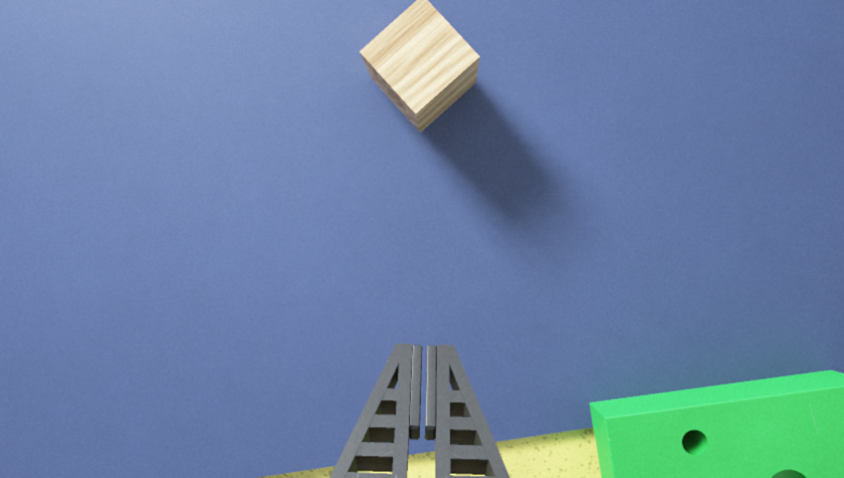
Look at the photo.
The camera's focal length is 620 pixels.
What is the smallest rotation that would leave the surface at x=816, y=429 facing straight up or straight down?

~0°

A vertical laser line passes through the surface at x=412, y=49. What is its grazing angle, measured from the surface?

~90°

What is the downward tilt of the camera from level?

~86°

